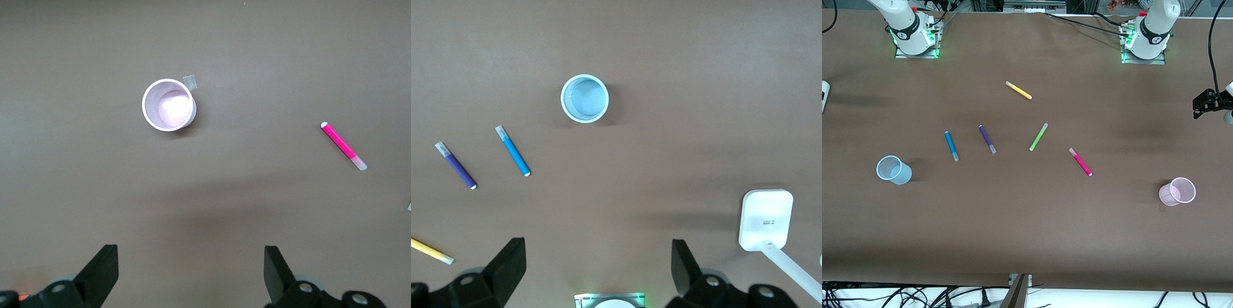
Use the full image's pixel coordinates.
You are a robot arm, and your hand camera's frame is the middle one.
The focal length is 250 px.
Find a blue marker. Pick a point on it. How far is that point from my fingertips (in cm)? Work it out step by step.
Where the fingertips would meet: pixel (601, 245), depth ~ 16.4 cm
Blue marker: pixel (513, 151), depth ~ 58.1 cm
Forward = object depth - fingertip depth = 58.1 - 16.4 = 41.7 cm
Right of the fingertips ~ -23.4 cm
Down from the fingertips ~ -6.7 cm
Total distance = sqrt(forward**2 + right**2 + down**2) = sqrt(41.7**2 + (-23.4)**2 + (-6.7)**2) = 48.3 cm
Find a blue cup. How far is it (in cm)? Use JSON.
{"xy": [586, 97], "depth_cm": 55.6}
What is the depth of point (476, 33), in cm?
52.4
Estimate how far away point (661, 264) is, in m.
0.669
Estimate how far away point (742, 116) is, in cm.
57.3
